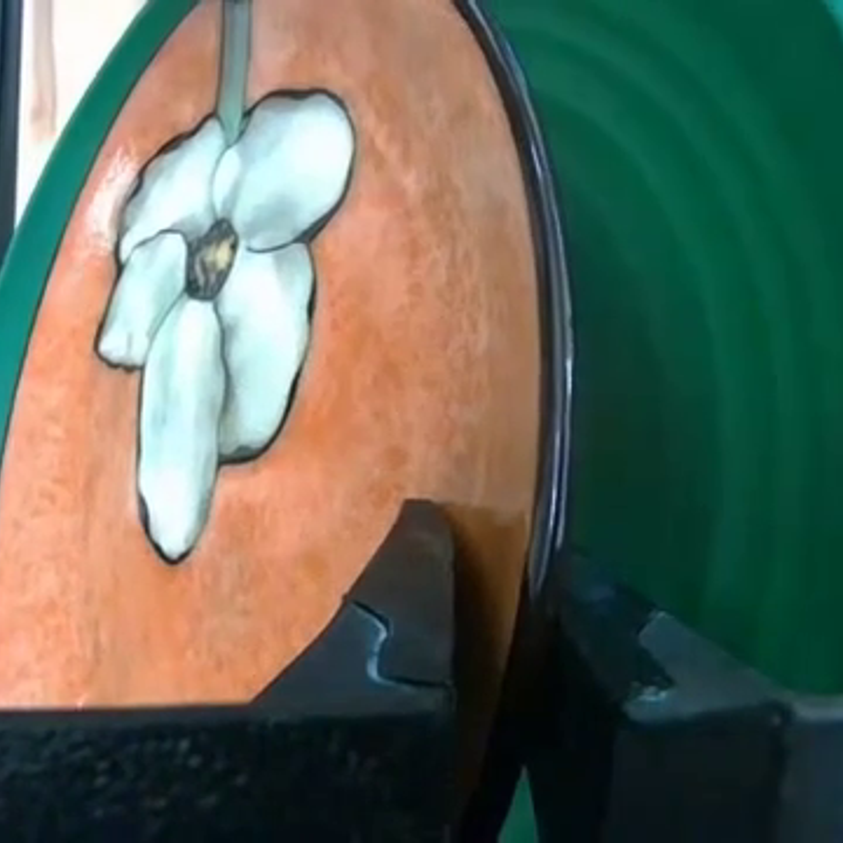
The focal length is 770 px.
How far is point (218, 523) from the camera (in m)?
0.151
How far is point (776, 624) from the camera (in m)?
0.126
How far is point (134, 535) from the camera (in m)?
0.169
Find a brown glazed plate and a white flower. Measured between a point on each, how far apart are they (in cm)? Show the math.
Brown glazed plate: pixel (270, 361), depth ≈ 14.6 cm
White flower: pixel (230, 207), depth ≈ 16.2 cm
Offset across the image ≈ 3.6 cm
Depth offset = 16.2 - 14.6 = 1.6 cm
Total distance = √(offset across the image² + depth offset²) = √(3.6² + 1.6²) = 3.9 cm
